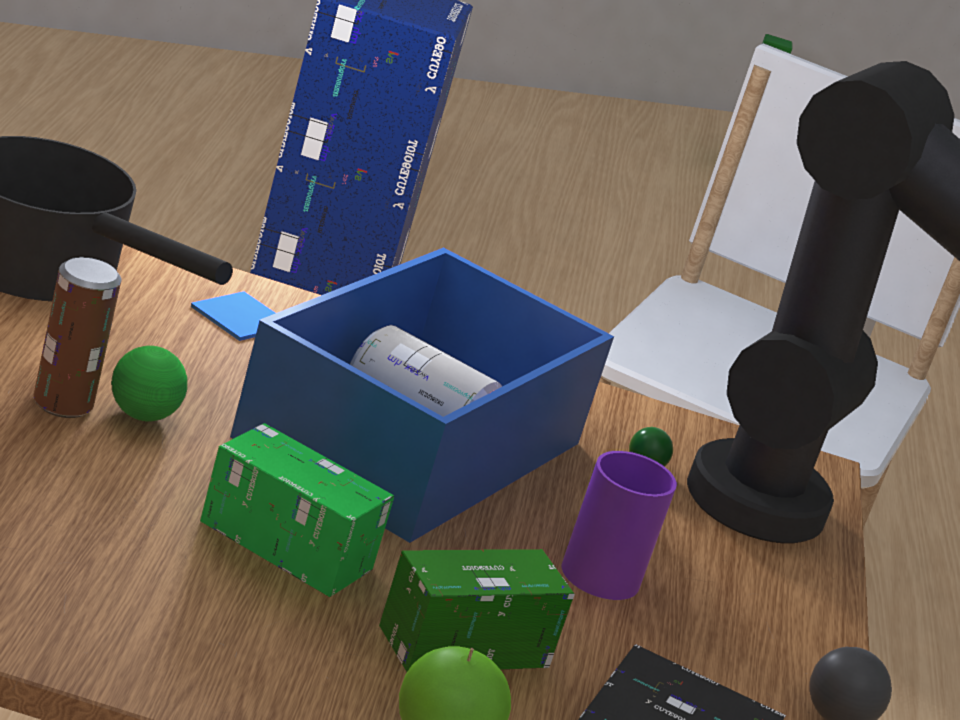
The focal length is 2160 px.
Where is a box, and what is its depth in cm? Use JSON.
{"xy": [296, 509], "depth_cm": 173.4}
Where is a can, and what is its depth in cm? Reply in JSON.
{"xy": [76, 337], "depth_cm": 183.7}
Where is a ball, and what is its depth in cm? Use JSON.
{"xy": [850, 685], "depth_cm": 173.8}
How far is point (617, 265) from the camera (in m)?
4.57
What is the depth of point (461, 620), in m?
1.67
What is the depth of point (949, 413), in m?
4.36
